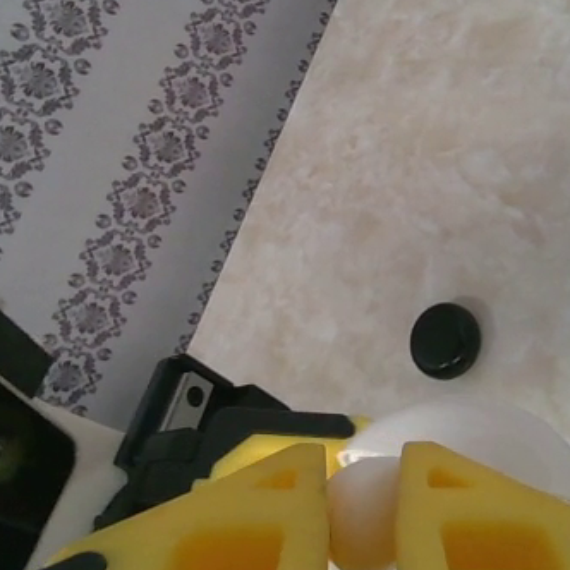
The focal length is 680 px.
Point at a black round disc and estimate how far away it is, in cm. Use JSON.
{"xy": [445, 340], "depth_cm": 42.4}
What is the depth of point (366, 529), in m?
0.085
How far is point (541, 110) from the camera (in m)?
0.463
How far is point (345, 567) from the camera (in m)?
0.086
